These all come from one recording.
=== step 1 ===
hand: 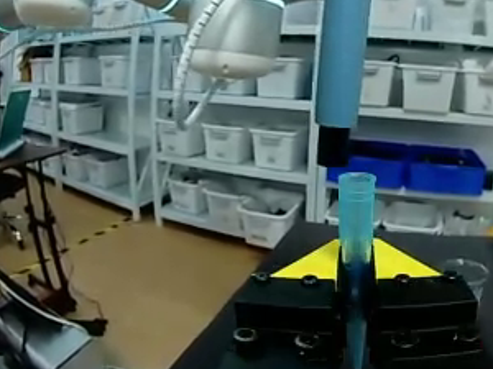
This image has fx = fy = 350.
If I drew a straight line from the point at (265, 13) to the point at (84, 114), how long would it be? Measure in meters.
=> 3.00 m.
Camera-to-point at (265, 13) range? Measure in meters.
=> 0.31 m.
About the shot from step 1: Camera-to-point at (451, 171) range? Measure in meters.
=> 1.50 m.
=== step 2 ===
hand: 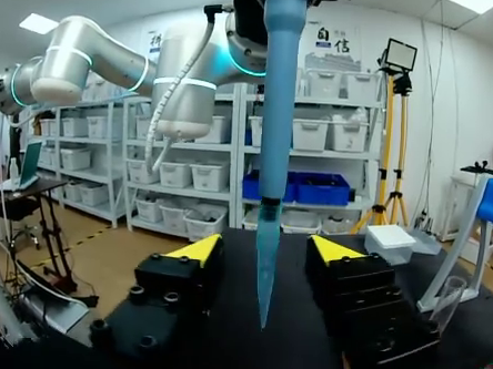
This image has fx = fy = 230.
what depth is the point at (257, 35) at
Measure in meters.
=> 0.21 m.
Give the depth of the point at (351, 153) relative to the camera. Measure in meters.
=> 1.66 m.
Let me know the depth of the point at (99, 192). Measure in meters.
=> 2.51 m.
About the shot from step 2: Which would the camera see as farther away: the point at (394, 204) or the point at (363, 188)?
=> The point at (363, 188).
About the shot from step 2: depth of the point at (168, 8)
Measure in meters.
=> 2.22 m.
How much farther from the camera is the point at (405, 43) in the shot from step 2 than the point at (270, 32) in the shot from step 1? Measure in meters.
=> 1.47 m.
